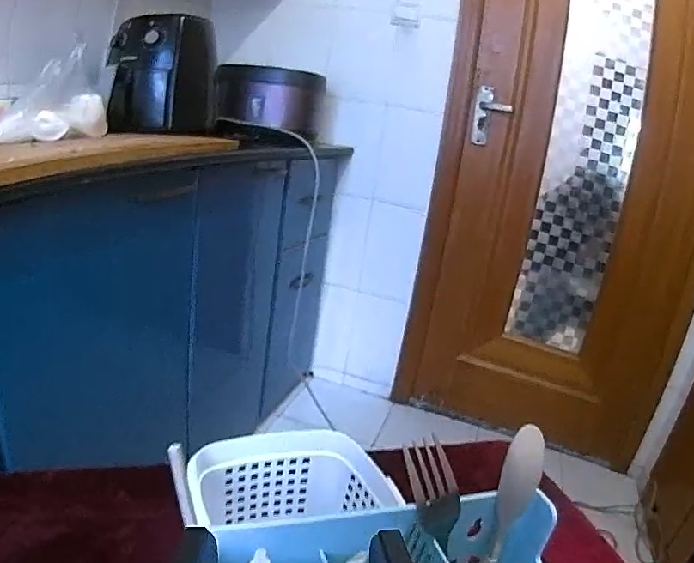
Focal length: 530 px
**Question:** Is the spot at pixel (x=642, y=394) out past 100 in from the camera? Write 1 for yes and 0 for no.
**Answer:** 0

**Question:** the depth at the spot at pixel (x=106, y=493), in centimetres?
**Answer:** That's 39.0 cm.

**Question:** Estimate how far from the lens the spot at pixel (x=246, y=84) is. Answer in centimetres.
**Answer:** That's 132.8 cm.

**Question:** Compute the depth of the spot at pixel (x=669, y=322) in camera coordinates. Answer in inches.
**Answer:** Somewhere near 55.1 in.

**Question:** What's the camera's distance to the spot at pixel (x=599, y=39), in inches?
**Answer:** The depth is 51.0 in.

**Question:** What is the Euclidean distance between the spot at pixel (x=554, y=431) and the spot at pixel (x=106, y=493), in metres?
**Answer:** Looks like 1.527 m.

